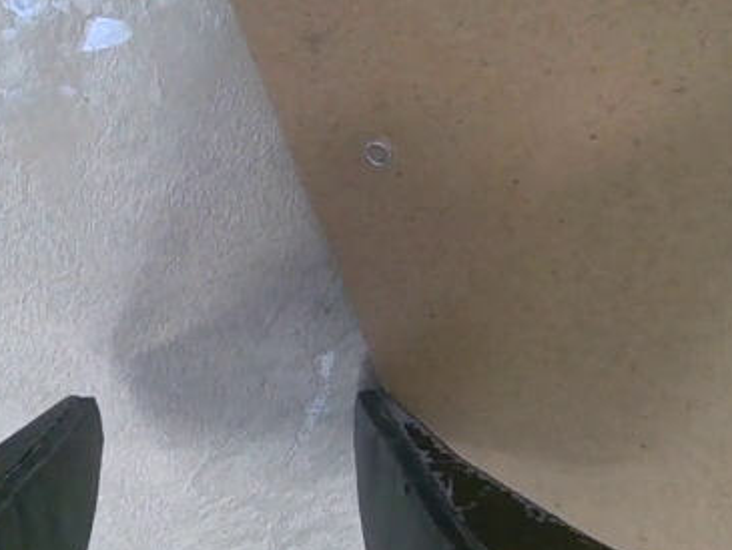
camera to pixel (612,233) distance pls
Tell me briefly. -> 12.5 centimeters from the camera.
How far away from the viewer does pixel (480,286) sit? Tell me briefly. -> Estimated at 13.4 centimeters.
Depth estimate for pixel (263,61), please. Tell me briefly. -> I'd say 12.1 centimeters.
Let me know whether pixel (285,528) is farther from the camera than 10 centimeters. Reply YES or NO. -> YES.
